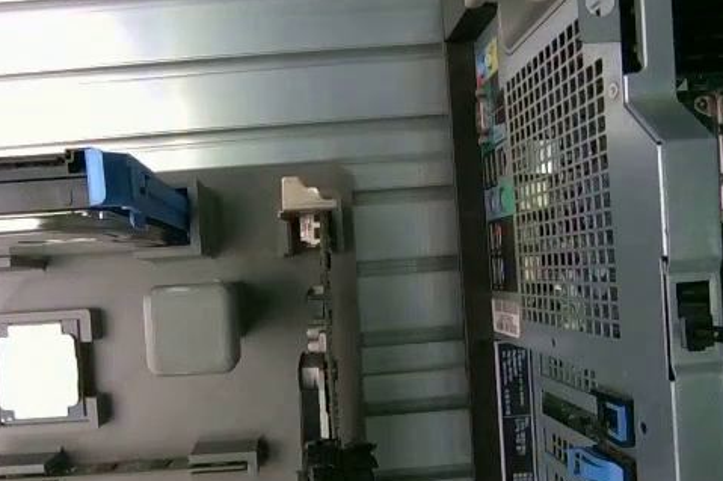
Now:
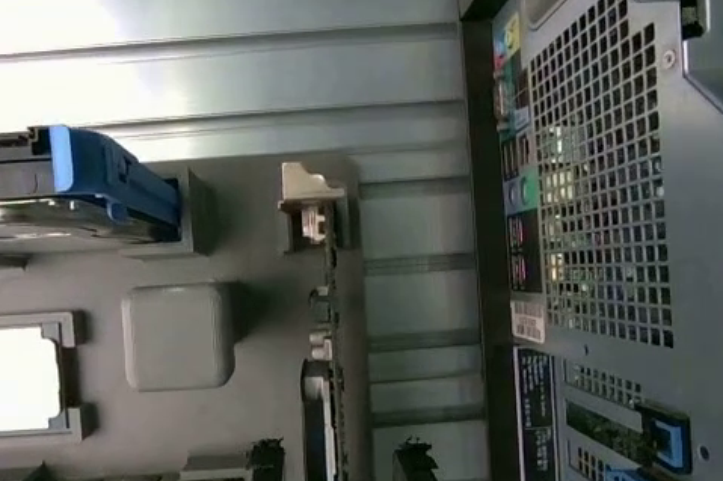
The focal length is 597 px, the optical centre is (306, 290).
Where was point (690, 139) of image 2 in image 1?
[629, 160]
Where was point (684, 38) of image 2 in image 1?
[625, 73]
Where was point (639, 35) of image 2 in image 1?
[591, 67]
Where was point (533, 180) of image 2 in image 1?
[510, 189]
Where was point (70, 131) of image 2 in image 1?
[102, 153]
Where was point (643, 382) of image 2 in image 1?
[597, 369]
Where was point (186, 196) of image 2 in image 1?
[195, 205]
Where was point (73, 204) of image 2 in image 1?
[102, 214]
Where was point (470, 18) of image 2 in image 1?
[454, 40]
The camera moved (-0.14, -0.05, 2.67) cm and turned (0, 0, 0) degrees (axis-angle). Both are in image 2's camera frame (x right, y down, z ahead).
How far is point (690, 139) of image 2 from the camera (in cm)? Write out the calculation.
In image 1: (629, 160)
Lens distortion: small
Without the rotation = (629, 160) rotated by (0, 0, 0) degrees = (629, 160)
Parallax in x = 629 - 690 = -61 px
Pixels from centre = 629 - 306 = 323 px
Depth = (focal length · move right - pixels from centre · move ahead) / parallax = (597 · (-0.14) - 323 · 2.67) / (-61) = (-83.58 - 862.41) / (-61) = -945.99 / (-61) = 15.5 cm
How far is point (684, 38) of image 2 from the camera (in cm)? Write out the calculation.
In image 1: (625, 73)
Lens distortion: small
Without the rotation = (625, 73) rotated by (0, 0, 0) degrees = (625, 73)
Parallax in x = 625 - 684 = -59 px
Pixels from centre = 625 - 306 = 319 px
Depth = (focal length · move right - pixels from centre · move ahead) / parallax = (597 · (-0.14) - 319 · 2.67) / (-59) = (-83.58 - 851.73) / (-59) = -935.31 / (-59) = 15.9 cm
